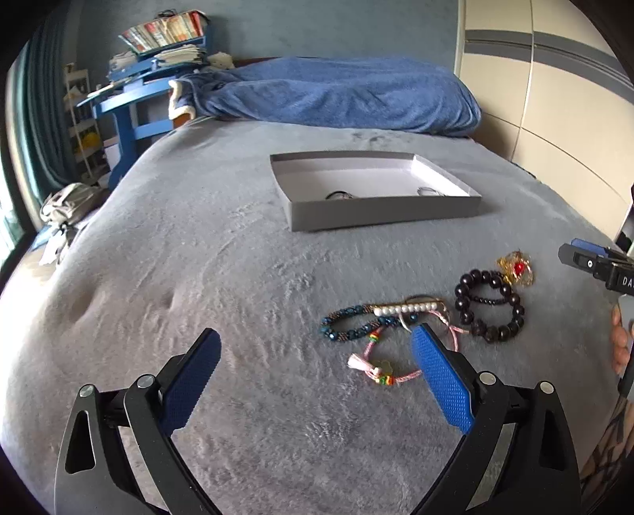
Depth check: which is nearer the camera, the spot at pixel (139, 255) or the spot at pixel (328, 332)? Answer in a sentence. The nearer to the camera, of the spot at pixel (139, 255) and the spot at pixel (328, 332), is the spot at pixel (328, 332).
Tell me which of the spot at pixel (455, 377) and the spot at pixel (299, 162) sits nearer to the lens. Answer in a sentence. Checking the spot at pixel (455, 377) against the spot at pixel (299, 162), the one with less depth is the spot at pixel (455, 377).
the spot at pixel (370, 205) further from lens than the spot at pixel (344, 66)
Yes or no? No
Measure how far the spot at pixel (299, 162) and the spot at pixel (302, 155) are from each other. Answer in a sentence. The distance separating the spot at pixel (299, 162) and the spot at pixel (302, 155) is roughly 1.3 cm.
